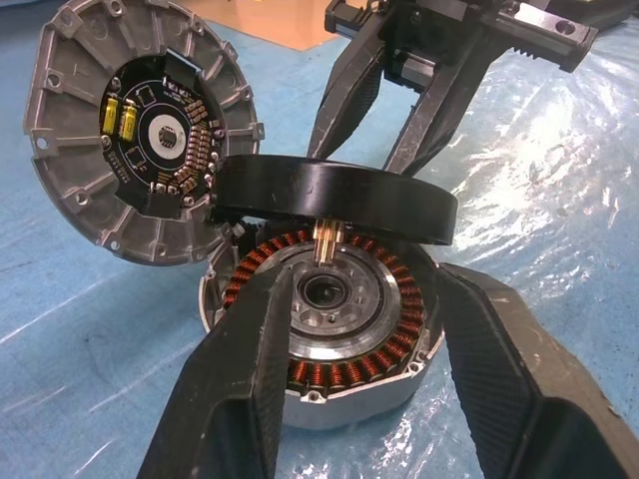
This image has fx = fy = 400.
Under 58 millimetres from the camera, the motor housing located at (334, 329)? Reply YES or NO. NO
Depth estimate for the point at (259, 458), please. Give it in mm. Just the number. 66
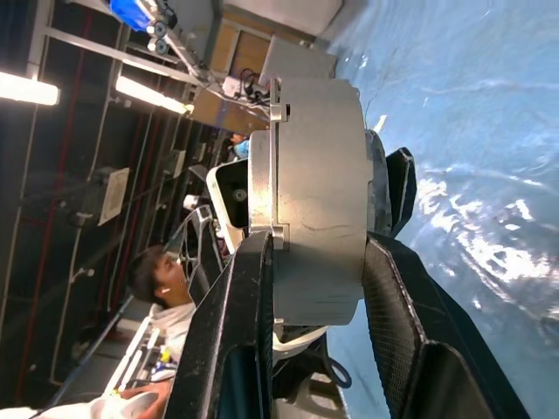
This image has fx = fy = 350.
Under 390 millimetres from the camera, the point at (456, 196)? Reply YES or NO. YES
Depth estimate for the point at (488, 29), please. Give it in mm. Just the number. 272
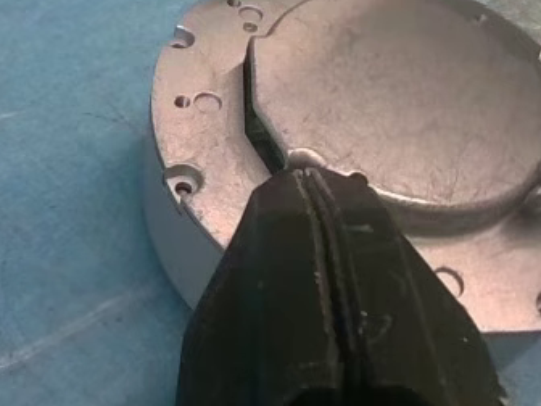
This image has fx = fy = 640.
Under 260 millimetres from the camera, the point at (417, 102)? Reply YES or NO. YES
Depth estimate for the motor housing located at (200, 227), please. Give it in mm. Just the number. 104
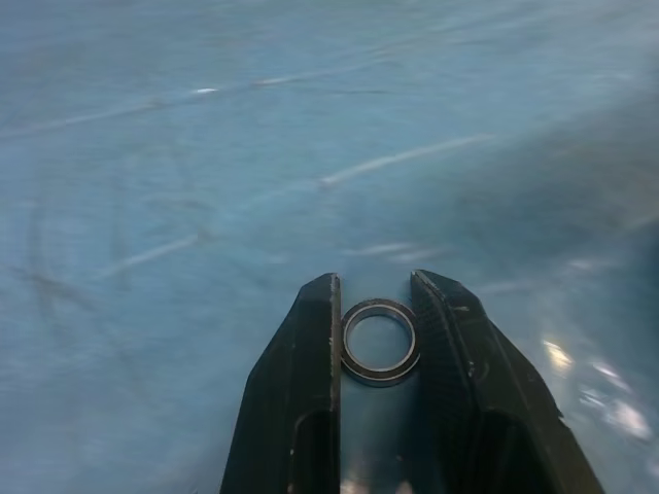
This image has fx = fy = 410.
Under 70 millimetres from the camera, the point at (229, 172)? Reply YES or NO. NO
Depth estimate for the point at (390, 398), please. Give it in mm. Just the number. 93
